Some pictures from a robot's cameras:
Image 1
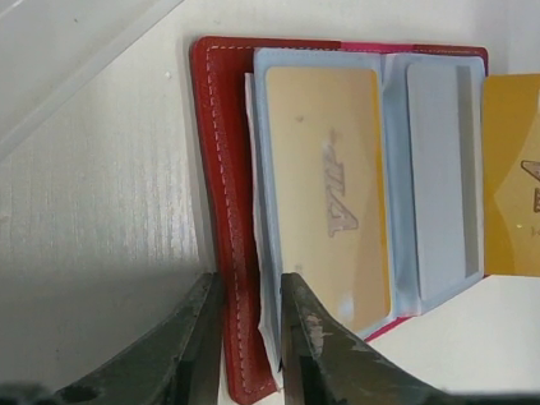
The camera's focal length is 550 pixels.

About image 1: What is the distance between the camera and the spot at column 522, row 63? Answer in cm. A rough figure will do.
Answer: 28 cm
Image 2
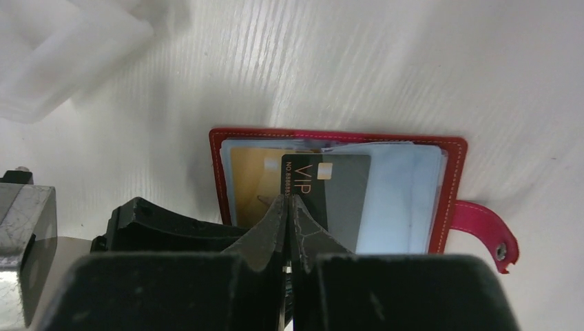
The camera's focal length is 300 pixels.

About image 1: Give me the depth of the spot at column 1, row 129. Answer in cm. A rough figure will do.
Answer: 11 cm
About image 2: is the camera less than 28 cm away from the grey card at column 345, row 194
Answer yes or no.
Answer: yes
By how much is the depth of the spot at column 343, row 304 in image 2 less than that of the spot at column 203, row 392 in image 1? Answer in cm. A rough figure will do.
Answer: 7 cm
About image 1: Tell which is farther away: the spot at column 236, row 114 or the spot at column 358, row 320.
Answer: the spot at column 358, row 320
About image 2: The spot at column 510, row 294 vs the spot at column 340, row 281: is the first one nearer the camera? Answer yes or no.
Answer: no
